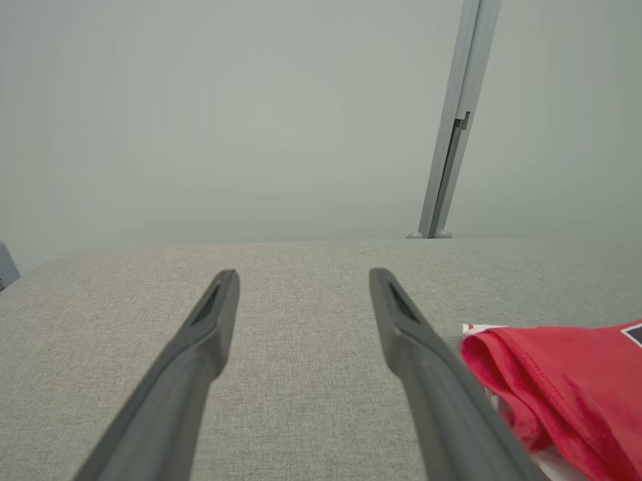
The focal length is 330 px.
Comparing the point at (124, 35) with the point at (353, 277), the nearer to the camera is the point at (353, 277).
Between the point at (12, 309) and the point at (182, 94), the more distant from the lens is the point at (182, 94).
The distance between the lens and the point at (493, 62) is 63.9 centimetres.
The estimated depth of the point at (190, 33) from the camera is 56.8 centimetres.
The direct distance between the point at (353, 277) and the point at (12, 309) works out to 35.8 centimetres.
